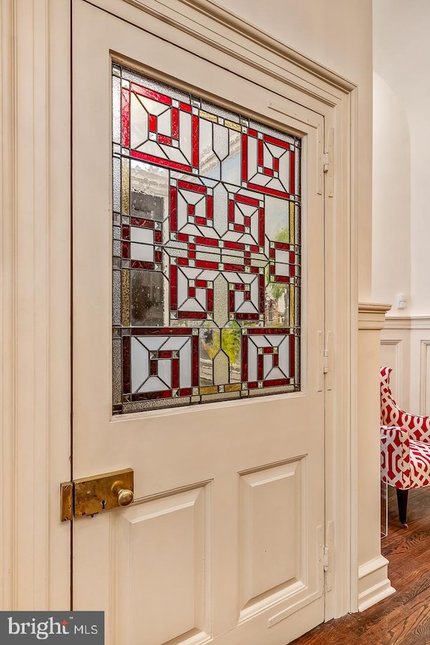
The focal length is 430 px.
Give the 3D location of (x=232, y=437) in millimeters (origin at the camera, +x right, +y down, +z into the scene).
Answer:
(55, 369, 1389)

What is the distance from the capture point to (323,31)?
164cm

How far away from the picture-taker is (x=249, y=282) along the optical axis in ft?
4.78

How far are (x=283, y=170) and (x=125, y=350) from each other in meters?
0.87

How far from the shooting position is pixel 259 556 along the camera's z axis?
1.46 m

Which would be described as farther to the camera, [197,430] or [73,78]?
[197,430]

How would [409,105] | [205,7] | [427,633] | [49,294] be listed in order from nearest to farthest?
[49,294] → [205,7] → [427,633] → [409,105]

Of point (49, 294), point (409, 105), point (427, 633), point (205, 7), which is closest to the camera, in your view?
point (49, 294)

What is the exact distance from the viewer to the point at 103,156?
1.12 meters

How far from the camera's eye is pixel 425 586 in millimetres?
1908

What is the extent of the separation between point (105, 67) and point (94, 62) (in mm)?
32

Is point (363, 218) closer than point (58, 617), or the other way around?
point (58, 617)

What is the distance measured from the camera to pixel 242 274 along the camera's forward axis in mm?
1438

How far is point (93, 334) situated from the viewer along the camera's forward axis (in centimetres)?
111

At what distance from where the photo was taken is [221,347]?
1.39 m

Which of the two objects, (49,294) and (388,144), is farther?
(388,144)

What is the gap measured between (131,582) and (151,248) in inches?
36.1

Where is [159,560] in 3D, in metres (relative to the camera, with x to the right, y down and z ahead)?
(-0.16, 0.67, 1.23)

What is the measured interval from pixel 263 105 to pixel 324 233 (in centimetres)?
51

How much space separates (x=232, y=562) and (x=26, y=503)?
2.33 feet

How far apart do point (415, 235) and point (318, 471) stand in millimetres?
2859

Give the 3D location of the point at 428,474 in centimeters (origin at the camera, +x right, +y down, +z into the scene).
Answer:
(127, 90, 258)

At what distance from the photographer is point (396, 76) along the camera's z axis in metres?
3.56
